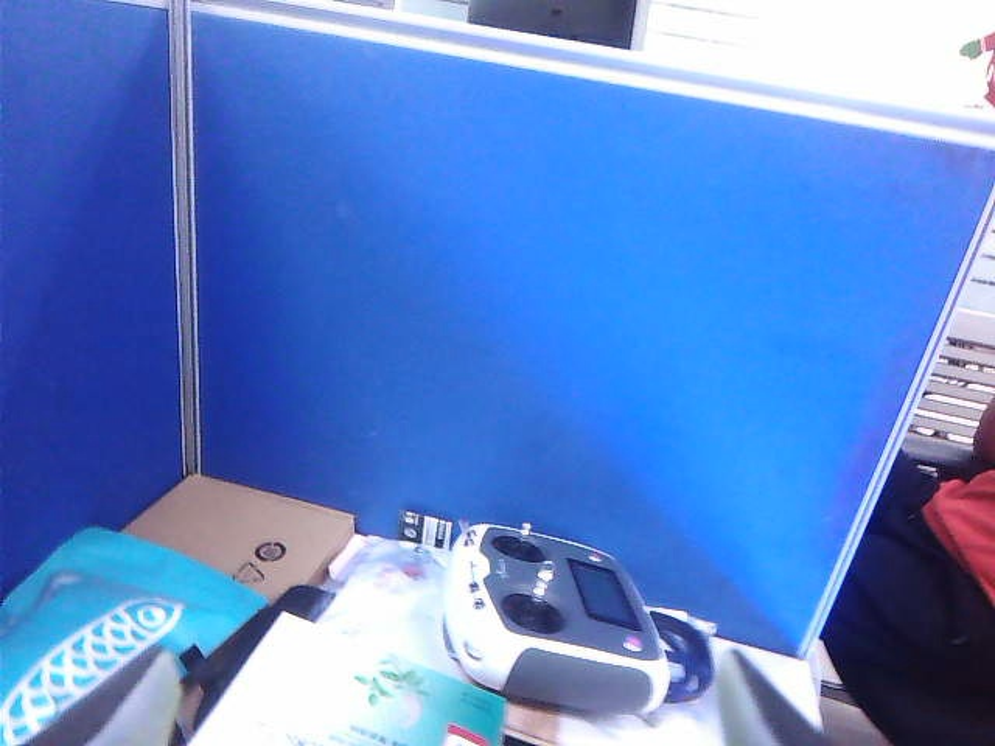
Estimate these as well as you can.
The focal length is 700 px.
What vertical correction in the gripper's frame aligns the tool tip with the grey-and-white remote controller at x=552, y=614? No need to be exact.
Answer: 12 inches down
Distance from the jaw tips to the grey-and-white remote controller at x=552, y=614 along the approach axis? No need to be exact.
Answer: 11 inches
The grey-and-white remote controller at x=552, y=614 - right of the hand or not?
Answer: Yes
